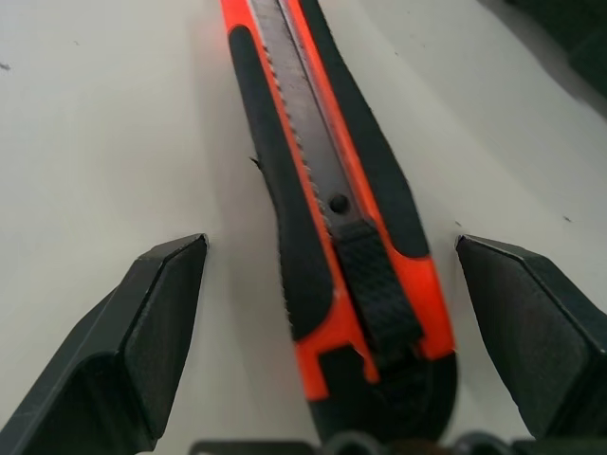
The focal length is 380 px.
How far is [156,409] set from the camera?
0.224 ft

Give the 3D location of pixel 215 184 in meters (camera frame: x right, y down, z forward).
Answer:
(-0.025, -0.012, 0.106)

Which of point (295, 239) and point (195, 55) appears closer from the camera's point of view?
point (295, 239)

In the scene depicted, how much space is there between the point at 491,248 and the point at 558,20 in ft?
0.291

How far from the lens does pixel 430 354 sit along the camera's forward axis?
0.250ft

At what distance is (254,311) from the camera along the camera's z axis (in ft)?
0.317

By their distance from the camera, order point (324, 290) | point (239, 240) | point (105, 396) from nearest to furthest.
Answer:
point (105, 396), point (324, 290), point (239, 240)

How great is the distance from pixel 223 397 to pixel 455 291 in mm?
66

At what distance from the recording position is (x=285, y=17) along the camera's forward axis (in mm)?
102

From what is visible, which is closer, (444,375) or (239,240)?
(444,375)

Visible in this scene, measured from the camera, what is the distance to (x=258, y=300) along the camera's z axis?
9.8cm

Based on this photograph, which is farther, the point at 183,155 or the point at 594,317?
the point at 183,155

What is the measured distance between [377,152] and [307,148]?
0.055 feet

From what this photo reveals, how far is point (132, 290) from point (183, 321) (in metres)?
0.017

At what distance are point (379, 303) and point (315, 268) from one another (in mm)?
16

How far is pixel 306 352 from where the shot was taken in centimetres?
7.9

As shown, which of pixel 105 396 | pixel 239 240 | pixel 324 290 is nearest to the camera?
pixel 105 396

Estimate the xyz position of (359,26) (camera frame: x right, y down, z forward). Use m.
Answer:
(0.018, -0.066, 0.122)

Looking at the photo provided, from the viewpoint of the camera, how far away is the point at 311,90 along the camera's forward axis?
0.095 m

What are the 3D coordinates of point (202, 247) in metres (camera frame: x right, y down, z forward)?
(-0.026, 0.005, 0.099)

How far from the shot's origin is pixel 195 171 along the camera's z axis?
107 mm

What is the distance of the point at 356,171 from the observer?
0.087 meters

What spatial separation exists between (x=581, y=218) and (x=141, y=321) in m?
0.117
